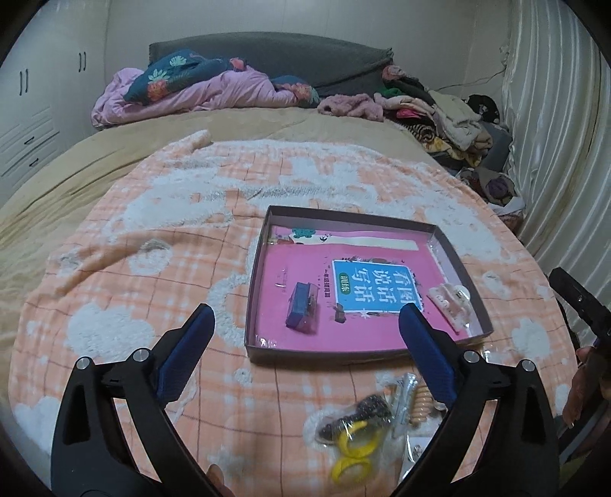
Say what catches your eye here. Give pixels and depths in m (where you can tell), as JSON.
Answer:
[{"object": "small blue box", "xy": [302, 309], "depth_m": 0.232}, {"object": "orange blanket", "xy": [153, 268], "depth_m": 0.275}, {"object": "shallow tray", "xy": [257, 275], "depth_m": 0.268}, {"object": "clear bag", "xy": [353, 447]}]

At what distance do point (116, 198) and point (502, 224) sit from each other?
99.3cm

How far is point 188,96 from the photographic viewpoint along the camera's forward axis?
1.040 m

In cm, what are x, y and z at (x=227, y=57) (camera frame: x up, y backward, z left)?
(150.2, -138.4, 62.5)

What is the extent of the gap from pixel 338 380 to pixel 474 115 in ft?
6.823

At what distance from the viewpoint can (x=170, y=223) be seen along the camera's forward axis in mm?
345

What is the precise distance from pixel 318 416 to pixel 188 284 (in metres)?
0.213

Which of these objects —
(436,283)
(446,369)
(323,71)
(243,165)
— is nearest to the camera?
(446,369)

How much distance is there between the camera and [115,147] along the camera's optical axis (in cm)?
66.0

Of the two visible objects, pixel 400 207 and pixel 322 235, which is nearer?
pixel 322 235

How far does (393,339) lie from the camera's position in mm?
247

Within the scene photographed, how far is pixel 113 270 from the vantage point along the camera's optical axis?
25.9 cm

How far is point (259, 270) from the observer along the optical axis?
286mm

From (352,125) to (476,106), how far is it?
1.401 meters

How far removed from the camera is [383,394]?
0.651ft

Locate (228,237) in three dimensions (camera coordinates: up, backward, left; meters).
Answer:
(0.008, -0.334, 0.113)

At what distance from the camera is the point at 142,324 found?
21.3 cm

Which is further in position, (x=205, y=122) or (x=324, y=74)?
(x=324, y=74)
